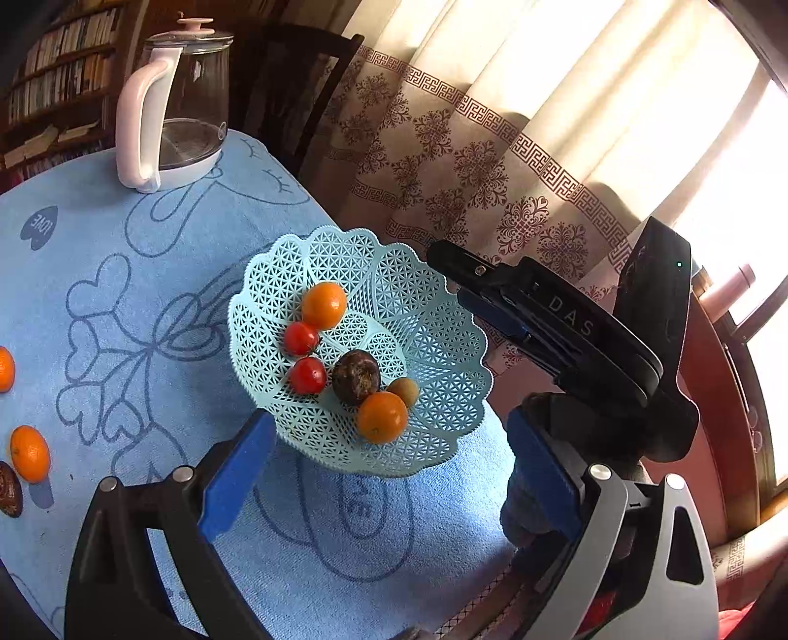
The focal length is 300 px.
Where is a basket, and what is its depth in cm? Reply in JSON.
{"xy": [434, 374], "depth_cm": 27.6}
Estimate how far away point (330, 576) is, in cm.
14.9
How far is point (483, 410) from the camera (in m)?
0.222
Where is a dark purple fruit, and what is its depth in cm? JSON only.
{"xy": [356, 377], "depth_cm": 22.1}
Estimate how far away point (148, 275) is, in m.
0.202
